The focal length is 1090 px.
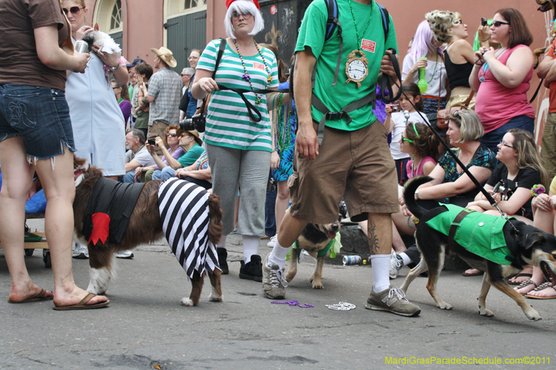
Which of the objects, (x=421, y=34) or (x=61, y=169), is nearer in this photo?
(x=61, y=169)

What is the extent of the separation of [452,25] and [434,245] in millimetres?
5189

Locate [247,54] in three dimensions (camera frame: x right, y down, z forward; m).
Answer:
(-0.26, -1.13, 9.39)

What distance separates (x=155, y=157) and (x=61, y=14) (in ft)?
29.5

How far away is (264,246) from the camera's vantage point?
13727mm

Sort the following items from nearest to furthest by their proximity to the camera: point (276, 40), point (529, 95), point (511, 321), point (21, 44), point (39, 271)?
point (21, 44) → point (511, 321) → point (39, 271) → point (529, 95) → point (276, 40)

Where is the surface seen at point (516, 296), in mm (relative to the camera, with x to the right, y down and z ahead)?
(1567, 732, 7172)

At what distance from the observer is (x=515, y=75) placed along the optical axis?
1070cm

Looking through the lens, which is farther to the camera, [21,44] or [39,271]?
[39,271]

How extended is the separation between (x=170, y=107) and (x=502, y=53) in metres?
9.22

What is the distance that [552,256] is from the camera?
689 centimetres

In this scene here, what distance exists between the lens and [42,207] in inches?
351

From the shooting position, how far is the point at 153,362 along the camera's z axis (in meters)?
4.76

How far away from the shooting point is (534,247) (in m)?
6.93

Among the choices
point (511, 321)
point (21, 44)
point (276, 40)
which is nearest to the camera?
point (21, 44)

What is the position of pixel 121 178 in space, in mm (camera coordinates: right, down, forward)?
(-1789, -79, 12437)

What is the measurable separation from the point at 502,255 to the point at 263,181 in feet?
9.42

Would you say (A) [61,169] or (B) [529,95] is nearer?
(A) [61,169]

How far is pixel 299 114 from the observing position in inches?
276

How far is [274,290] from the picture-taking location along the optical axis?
7.91 m

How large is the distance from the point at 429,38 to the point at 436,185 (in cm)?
271

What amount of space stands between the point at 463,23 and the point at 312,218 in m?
6.71

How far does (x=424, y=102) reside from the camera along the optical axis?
1337cm
